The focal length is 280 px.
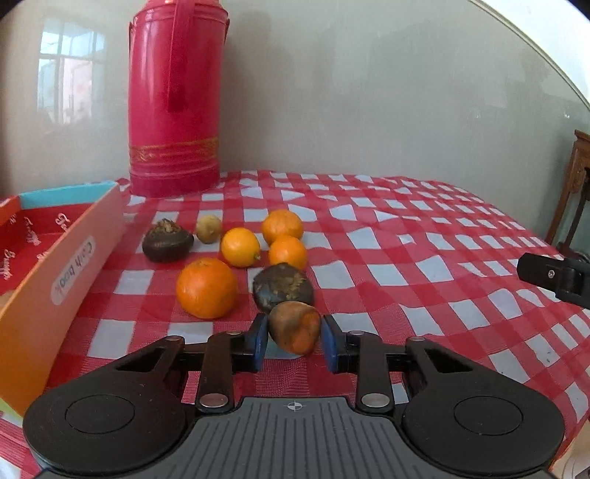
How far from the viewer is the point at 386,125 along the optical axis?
509mm

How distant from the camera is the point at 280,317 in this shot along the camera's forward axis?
0.428ft

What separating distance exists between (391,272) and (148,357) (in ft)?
0.708

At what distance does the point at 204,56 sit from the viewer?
281 mm

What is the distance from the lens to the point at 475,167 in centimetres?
59.4

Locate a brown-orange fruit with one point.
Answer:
[294,326]

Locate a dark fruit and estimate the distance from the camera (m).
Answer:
[283, 286], 0.177 m

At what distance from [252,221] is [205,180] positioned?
12.8 cm

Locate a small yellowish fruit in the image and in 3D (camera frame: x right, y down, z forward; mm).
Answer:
[208, 229], at (-81, -23, 253)

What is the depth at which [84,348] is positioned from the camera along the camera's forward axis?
0.134 metres

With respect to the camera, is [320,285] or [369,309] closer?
[369,309]

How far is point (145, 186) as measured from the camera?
0.342m

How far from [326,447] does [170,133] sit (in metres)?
0.375

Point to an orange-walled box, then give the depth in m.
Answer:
(63, 265), 0.139 m

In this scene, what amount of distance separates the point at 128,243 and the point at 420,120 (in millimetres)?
595

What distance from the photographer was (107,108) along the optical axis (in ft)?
1.248

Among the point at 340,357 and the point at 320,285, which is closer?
the point at 340,357

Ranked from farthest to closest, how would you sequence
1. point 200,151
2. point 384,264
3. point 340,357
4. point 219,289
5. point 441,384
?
point 200,151 > point 384,264 > point 219,289 > point 340,357 > point 441,384

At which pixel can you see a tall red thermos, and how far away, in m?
(175, 100), 0.282 m

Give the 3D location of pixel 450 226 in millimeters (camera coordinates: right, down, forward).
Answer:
(227, -41, 355)

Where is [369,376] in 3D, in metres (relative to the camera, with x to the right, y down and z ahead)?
(0.022, 0.036, 0.073)

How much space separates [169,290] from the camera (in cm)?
19.6
